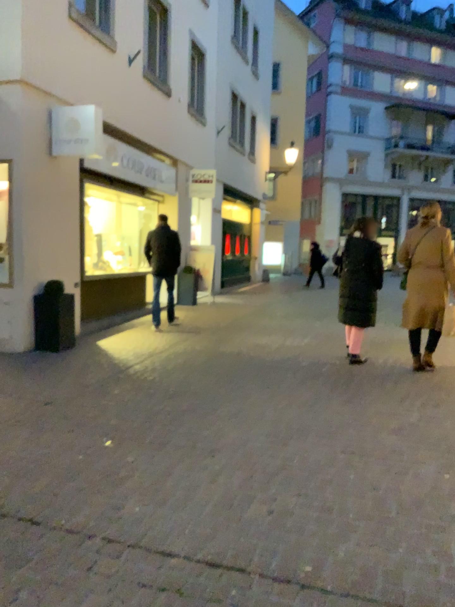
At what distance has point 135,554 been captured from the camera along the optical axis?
2.13 metres

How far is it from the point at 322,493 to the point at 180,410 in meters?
1.68

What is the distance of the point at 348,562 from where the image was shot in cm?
202

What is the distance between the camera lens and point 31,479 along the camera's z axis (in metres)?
2.88

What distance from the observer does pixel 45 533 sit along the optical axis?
2.31 meters

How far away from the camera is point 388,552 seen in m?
2.07

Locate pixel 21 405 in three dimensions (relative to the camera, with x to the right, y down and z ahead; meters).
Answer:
(-1.73, 0.91, 4.25)

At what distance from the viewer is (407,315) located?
4820 millimetres

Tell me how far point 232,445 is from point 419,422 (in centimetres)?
136

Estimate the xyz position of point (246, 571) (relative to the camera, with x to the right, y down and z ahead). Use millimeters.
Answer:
(78, 1078, 1987)

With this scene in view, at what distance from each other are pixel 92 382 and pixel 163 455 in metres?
2.01

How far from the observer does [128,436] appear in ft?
11.4

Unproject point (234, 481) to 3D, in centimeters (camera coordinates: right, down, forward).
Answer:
(4, 101, 277)

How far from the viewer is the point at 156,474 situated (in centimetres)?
288

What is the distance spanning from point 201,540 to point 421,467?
1.37m

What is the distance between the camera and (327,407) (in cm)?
398
